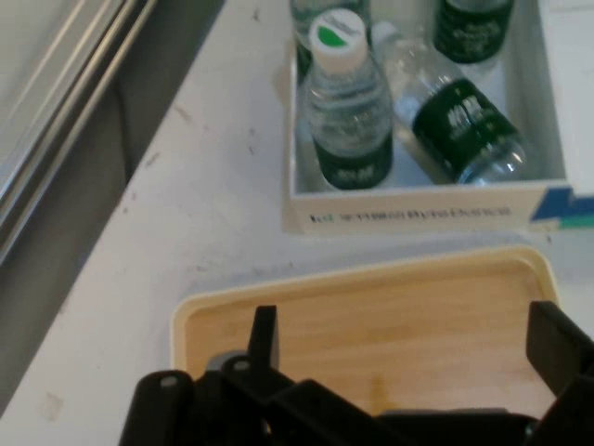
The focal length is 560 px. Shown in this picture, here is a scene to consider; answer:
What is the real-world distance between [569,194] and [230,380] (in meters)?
0.34

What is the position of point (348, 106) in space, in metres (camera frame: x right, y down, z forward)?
(0.032, -0.073, 0.353)

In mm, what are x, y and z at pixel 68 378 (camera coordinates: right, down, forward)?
(-194, 132, 481)

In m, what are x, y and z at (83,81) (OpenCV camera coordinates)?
(-0.233, -0.154, 0.615)

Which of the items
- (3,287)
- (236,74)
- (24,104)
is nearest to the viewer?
(236,74)

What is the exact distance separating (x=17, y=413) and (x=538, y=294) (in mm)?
436

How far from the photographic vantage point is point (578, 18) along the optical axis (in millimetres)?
442

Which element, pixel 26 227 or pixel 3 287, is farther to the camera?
pixel 3 287

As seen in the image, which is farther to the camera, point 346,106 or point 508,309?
point 508,309

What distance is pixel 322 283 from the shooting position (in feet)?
1.50

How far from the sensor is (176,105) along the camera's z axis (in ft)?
1.83

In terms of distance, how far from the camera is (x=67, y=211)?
77.0 centimetres

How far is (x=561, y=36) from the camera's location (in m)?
0.44

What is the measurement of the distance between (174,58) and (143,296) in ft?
1.72

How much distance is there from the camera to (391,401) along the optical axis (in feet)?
1.38

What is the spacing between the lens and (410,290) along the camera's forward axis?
17.62 inches

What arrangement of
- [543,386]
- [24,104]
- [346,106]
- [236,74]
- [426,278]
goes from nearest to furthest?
[346,106], [543,386], [426,278], [236,74], [24,104]

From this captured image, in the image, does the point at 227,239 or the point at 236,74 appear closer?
the point at 227,239

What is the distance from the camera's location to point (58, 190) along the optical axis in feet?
2.42

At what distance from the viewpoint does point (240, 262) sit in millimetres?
487

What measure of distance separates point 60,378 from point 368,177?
31.1 cm

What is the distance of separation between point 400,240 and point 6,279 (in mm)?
496

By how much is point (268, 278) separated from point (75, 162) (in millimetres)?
405
